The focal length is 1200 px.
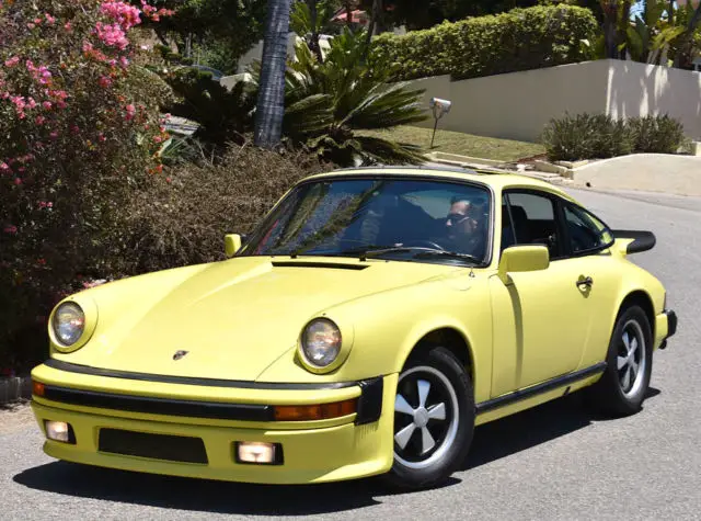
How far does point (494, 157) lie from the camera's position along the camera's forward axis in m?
29.1

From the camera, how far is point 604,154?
2762 centimetres

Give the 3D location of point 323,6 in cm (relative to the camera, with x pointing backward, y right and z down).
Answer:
(-5025, -113, -1067)

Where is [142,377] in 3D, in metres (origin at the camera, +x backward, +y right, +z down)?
(-5.15, -0.89, 0.50)

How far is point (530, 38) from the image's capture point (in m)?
32.6

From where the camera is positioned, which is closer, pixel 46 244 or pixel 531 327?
pixel 531 327

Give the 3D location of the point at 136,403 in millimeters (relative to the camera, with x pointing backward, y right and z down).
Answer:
(-5047, -903, 601)

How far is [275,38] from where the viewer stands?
12.8 metres

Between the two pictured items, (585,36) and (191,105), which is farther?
(585,36)

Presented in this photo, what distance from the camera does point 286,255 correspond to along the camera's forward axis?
651 centimetres

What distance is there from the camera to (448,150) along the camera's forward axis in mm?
30125

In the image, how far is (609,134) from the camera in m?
27.5

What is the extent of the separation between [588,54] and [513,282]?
1067 inches

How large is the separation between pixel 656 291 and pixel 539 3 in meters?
30.1

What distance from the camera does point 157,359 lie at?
17.4 feet

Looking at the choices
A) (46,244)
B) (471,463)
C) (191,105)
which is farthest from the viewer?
(191,105)

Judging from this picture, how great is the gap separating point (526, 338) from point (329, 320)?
1502 millimetres

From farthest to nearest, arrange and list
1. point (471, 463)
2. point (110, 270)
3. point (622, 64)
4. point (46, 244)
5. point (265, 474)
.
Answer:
point (622, 64)
point (110, 270)
point (46, 244)
point (471, 463)
point (265, 474)

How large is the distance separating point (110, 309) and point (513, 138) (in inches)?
1076

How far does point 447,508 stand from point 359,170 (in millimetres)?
2329

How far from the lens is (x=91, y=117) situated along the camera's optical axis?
826 centimetres

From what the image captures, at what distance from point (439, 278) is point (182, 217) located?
486 centimetres
